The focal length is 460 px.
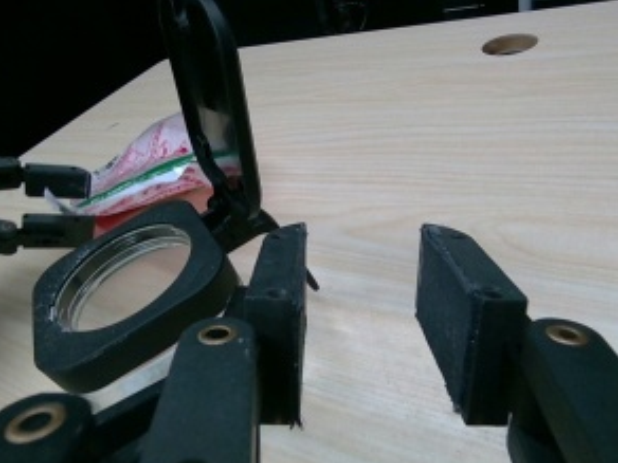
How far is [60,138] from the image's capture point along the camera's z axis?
60.1cm

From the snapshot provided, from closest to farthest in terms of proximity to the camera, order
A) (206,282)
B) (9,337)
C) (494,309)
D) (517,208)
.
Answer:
(494,309) → (206,282) → (517,208) → (9,337)

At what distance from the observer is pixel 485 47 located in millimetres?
440

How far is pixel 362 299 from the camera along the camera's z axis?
0.799 ft

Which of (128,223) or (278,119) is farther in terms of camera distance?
(278,119)

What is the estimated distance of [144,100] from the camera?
621 millimetres

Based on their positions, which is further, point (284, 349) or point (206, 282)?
point (206, 282)

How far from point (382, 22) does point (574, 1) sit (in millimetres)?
793

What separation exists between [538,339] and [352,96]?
1.312 ft

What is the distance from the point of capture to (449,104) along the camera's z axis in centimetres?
37.3

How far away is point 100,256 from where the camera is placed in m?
0.204

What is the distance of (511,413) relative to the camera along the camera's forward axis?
75mm

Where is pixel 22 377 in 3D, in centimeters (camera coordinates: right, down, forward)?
(-17.0, 8.7, 27.7)

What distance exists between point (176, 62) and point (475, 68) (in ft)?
1.022

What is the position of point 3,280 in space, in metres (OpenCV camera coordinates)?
(-0.242, 0.039, 0.371)

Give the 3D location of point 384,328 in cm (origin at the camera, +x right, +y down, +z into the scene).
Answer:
(3.7, 4.8, 22.5)

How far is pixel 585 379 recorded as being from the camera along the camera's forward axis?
57 millimetres

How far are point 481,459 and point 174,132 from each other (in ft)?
0.886

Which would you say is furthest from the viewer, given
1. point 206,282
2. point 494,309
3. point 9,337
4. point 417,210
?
point 9,337

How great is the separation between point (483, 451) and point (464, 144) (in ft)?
0.710

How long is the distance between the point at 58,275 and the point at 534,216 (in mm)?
238

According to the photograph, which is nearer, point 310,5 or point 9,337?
point 9,337

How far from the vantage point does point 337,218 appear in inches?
11.92
